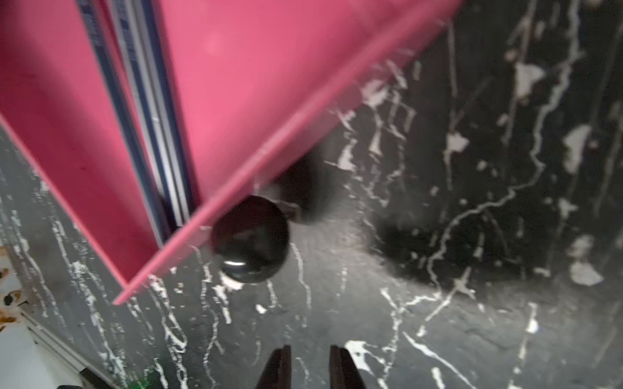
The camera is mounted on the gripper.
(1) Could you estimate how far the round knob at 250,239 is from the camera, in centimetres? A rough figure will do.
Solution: 10
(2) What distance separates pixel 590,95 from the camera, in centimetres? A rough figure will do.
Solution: 7
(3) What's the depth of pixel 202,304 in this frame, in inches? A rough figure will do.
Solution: 7
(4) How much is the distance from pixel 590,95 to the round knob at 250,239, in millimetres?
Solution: 99
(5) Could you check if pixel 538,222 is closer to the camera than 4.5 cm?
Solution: nope
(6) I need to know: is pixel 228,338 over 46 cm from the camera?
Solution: nope
